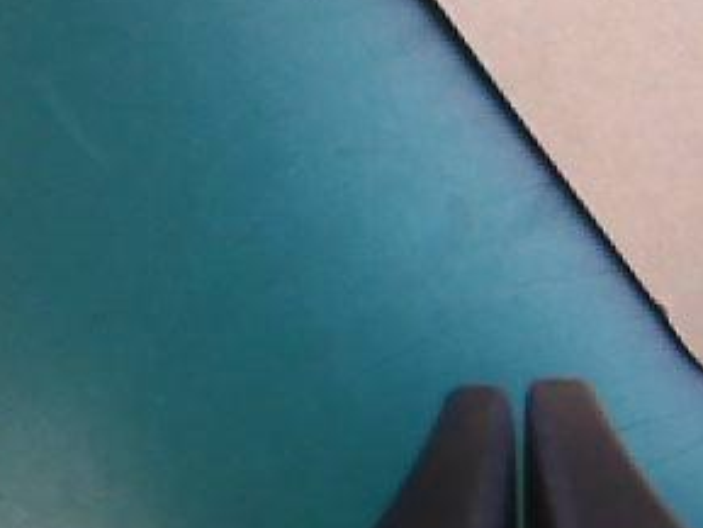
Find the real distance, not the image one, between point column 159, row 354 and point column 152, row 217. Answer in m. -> Approximately 0.023m.
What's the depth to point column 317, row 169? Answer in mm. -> Depth: 205mm.
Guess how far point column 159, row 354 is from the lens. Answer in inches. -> 8.1in.
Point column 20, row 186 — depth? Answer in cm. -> I'd say 21.0cm.
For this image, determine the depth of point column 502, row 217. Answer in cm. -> Approximately 20.0cm.
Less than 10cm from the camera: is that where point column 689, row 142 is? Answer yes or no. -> No.
